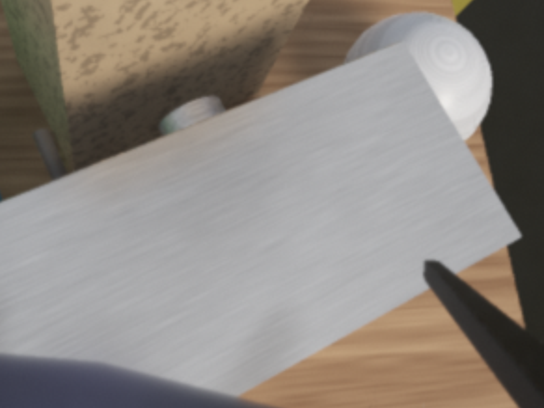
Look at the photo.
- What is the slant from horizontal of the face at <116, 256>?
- 0°
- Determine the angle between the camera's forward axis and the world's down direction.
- 20°
